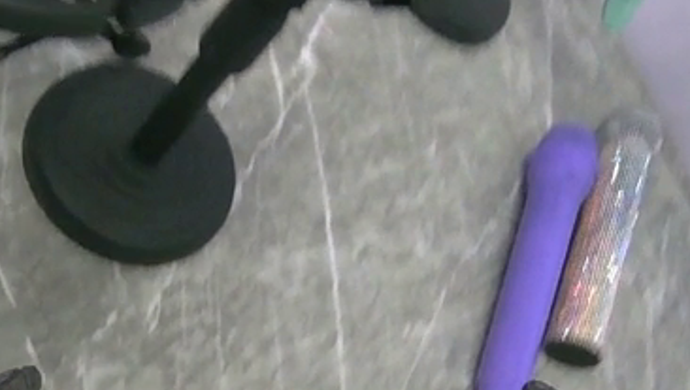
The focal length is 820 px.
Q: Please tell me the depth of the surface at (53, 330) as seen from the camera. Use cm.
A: 36.2 centimeters, roughly.
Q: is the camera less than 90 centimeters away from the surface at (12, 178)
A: Yes.
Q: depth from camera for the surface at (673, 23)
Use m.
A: 0.776 meters or so.
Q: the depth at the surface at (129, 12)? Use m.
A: That's 0.175 meters.
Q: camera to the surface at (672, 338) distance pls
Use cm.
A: The surface at (672, 338) sits about 63.1 centimeters away.
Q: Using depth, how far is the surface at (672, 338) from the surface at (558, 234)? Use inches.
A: Just about 6.4 inches.
